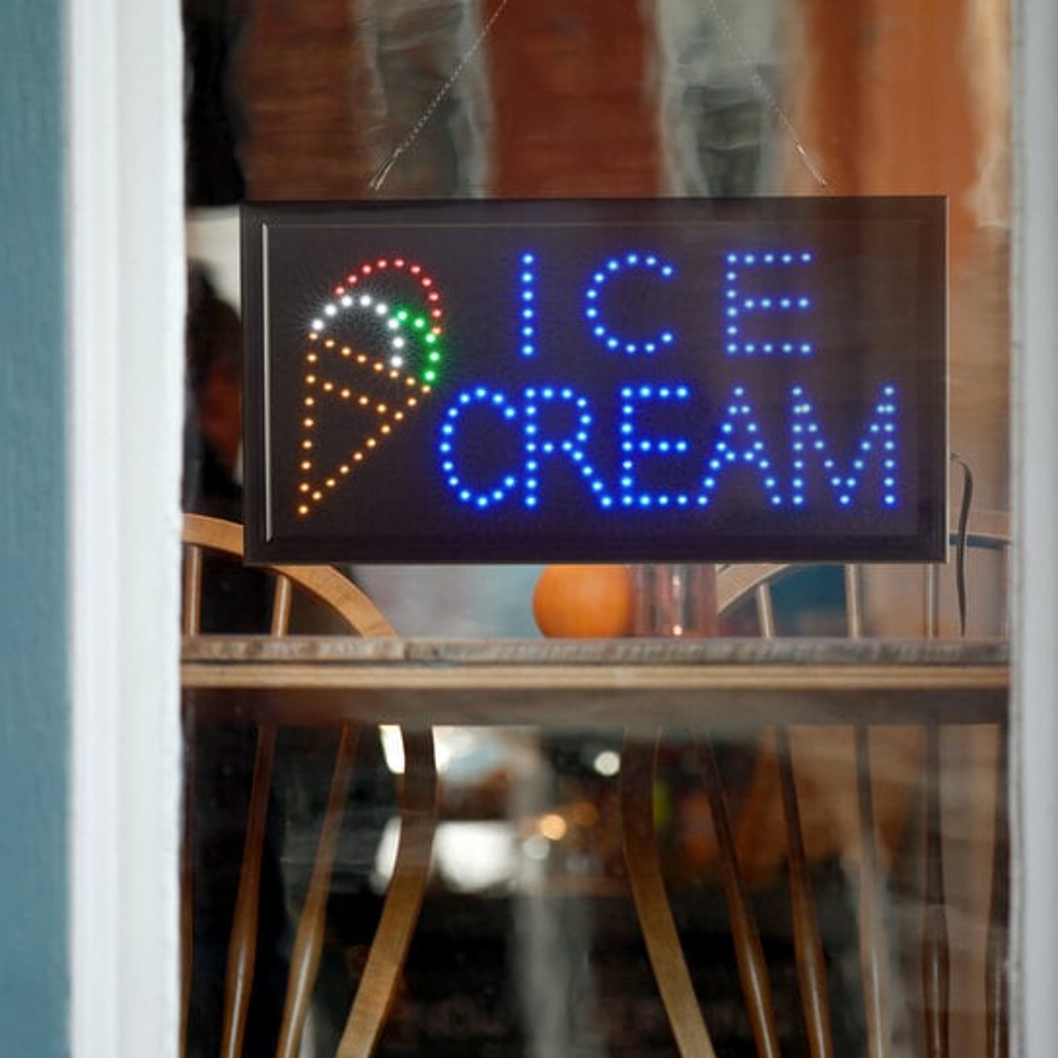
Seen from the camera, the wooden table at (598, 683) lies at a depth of 1.86 metres.
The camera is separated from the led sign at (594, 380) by 1.72 metres.
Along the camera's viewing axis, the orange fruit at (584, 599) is 1.98 metres out.
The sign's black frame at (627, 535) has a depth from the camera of 1.73 metres.
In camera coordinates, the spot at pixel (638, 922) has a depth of 2.17 metres.
